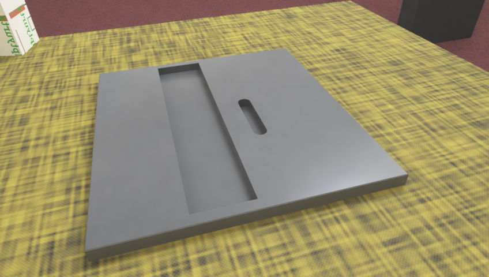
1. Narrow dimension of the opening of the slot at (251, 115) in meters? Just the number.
0.009
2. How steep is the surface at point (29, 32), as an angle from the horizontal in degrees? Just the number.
90
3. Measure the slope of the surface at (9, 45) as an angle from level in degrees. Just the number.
90
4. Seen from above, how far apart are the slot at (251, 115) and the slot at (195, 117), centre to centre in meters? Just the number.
0.039
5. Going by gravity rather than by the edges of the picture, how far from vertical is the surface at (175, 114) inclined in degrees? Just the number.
90
